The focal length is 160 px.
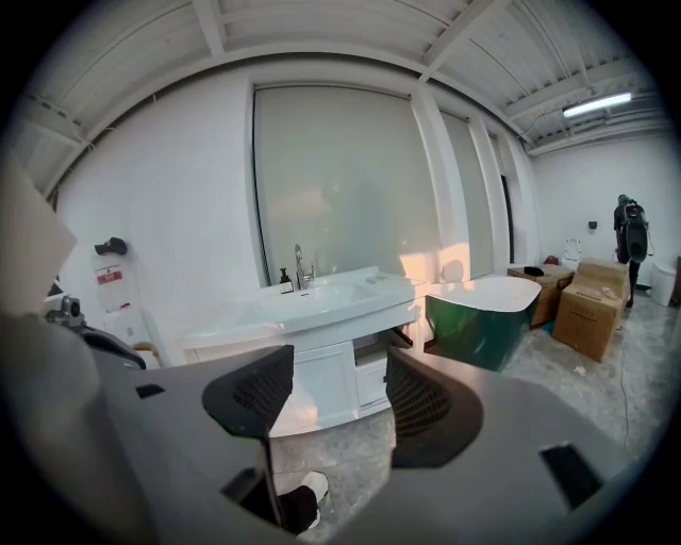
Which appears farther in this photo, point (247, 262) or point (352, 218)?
point (352, 218)

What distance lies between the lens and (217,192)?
79.3 centimetres

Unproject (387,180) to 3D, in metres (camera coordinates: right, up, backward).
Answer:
(0.408, 0.783, -1.269)

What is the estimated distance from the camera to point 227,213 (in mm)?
824

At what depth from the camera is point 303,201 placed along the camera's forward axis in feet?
3.607

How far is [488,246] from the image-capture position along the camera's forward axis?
5.535 ft

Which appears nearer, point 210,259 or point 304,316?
point 304,316

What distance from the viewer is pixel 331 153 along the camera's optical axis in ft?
3.715

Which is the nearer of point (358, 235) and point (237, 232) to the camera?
point (237, 232)

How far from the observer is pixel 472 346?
2.252ft

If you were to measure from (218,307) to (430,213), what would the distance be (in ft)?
6.210

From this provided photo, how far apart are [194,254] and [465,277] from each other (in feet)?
7.348

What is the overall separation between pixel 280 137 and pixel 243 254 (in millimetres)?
982

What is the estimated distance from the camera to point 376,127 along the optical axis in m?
1.225

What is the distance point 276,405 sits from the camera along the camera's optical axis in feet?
0.210

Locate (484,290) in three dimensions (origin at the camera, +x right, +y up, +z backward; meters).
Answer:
(1.201, -0.170, -1.074)

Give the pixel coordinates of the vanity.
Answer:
[318, 310]

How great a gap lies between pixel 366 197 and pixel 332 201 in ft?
0.946
